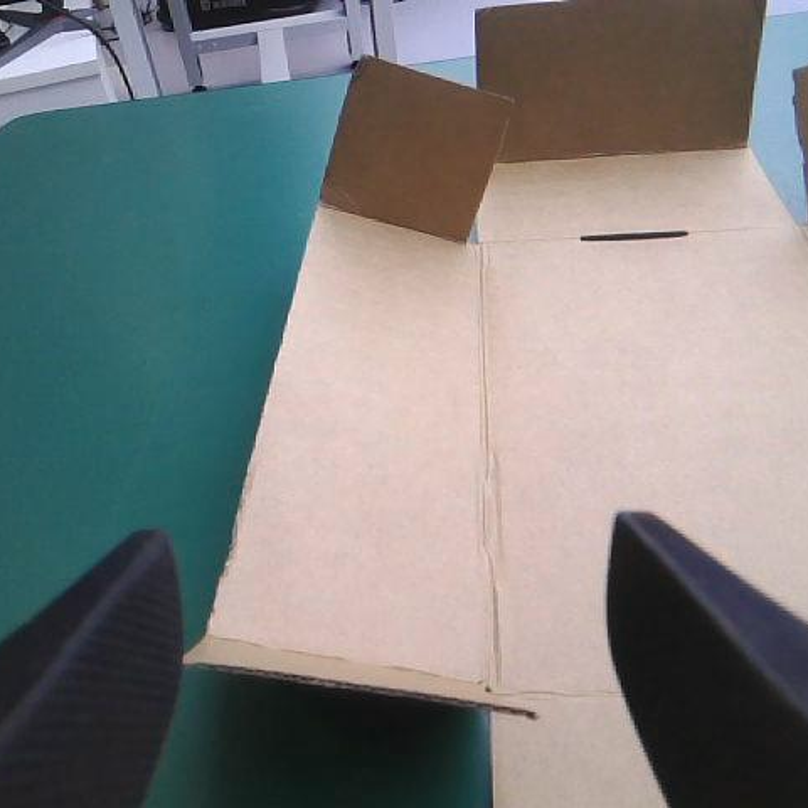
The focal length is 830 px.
Distance from the claw tips to the box @ (608, 423) is estimated at 271 millimeters.
